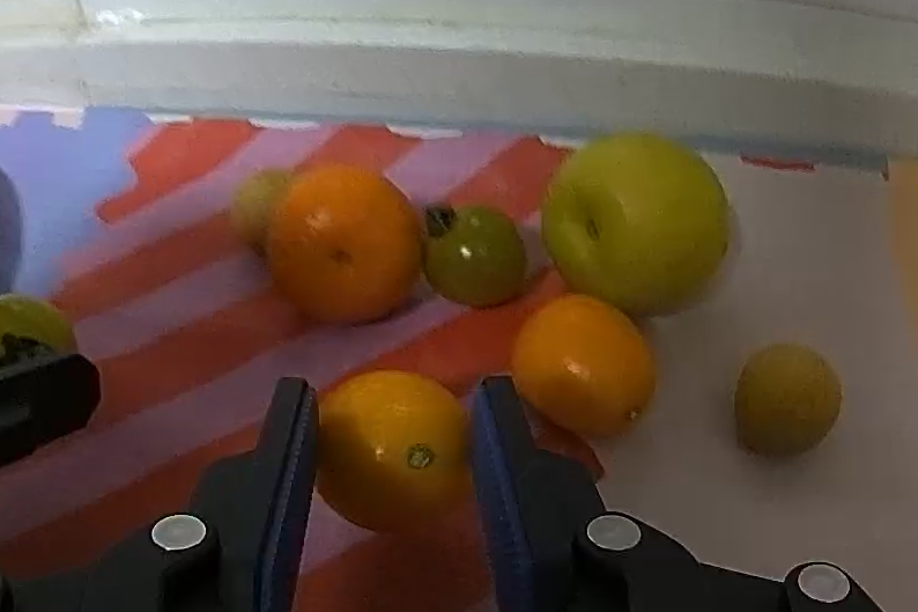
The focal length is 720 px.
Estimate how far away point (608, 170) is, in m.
0.17
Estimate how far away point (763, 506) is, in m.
0.14
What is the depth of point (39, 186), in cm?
25.7
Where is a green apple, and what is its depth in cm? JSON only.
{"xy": [635, 221], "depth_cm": 16.3}
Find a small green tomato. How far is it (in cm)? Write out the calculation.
Position in the image: (476, 256)
Edges: (423, 256), (528, 256)
Span in pixels = 528 - 423 = 105 px
Actual span ≈ 2.8 cm
Distance from the camera = focal length · actual span / span in pixels = 720 · 2.8 / 105 = 19.2 cm
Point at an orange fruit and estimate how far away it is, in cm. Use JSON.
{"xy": [392, 449], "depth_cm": 11.4}
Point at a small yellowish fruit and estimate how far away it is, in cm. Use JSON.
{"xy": [789, 400], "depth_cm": 14.1}
